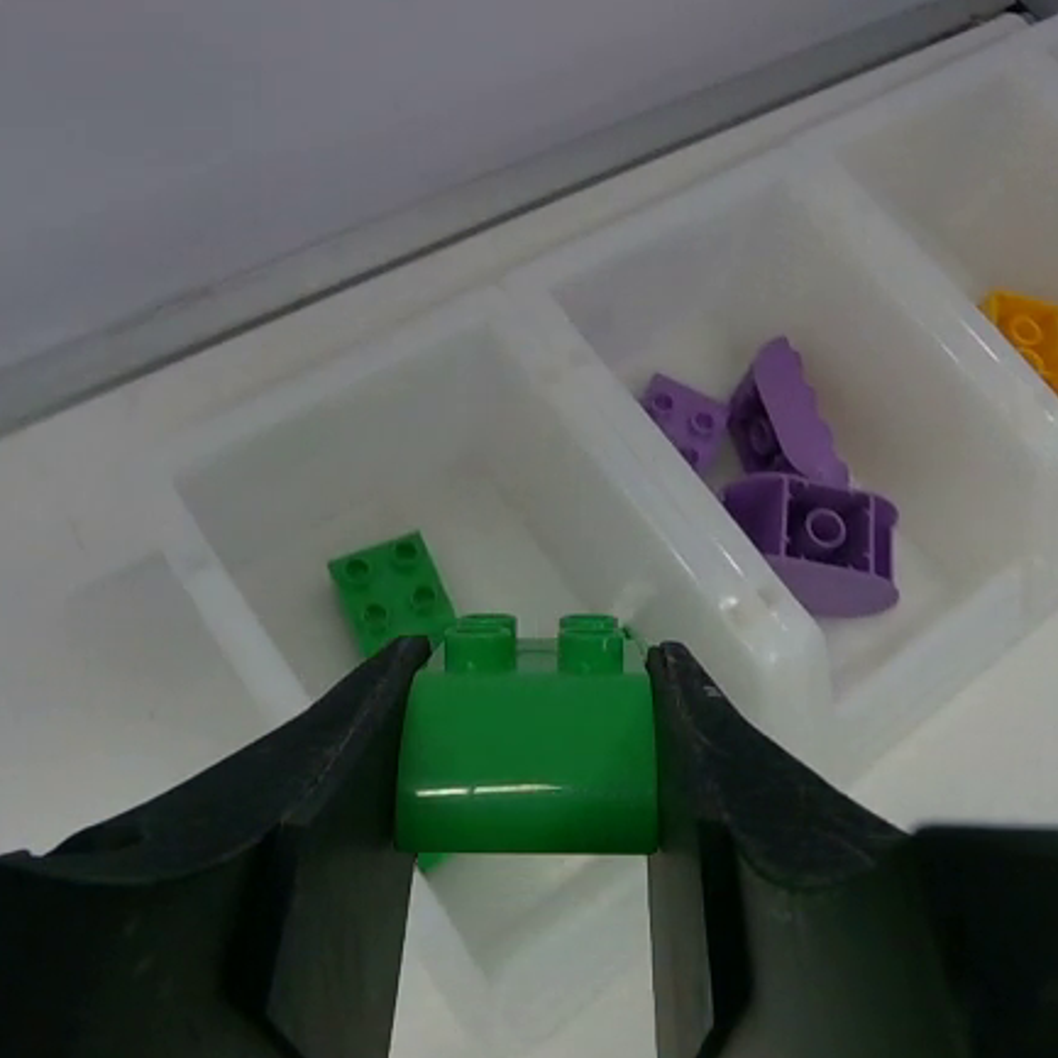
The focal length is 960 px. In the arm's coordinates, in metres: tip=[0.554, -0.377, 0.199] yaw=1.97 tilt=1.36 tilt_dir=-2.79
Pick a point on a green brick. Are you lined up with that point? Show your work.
Green brick: pixel (526, 775)
Where the gripper would land if it went straight down: (529, 663)
Error right in the picture ≈ -0.004 m
Error up in the picture ≈ -0.024 m
Picture right, in the arm's axes = (cos(yaw), sin(yaw)) = (cos(1.97), sin(1.97)) = (-0.389, 0.921)
Picture up, in the arm's axes = (-sin(yaw), cos(yaw)) = (-0.921, -0.389)
Move = error right × picture right + error up × picture up = -0.004 × (-0.389, 0.921) + (-0.024) × (-0.921, -0.389) = (0.024, 0.006) m
Goal = tip + move = (0.554, -0.377) + (0.024, 0.006) = (0.578, -0.371) m
Length of the move = √(0.024² + 0.006²) = 0.025 m
Lined up (within 0.02 m)? 0.025 ≥ 0.02, so no
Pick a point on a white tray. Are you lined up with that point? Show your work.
White tray: pixel (897, 678)
Where the gripper would land if it went straight down: (529, 663)
Error right in the picture ≈ 0.130 m
Error up in the picture ≈ 0.045 m
Picture right, in the arm's axes = (cos(yaw), sin(yaw)) = (cos(1.97), sin(1.97)) = (-0.389, 0.921)
Picture up, in the arm's axes = (-sin(yaw), cos(yaw)) = (-0.921, -0.389)
Move = error right × picture right + error up × picture up = 0.130 × (-0.389, 0.921) + 0.045 × (-0.921, -0.389) = (-0.092, 0.102) m
Goal = tip + move = (0.554, -0.377) + (-0.092, 0.102) = (0.462, -0.275) m
Length of the move = √((-0.092)² + 0.102²) = 0.137 m
Lined up (within 0.02 m)? 0.137 ≥ 0.02, so no
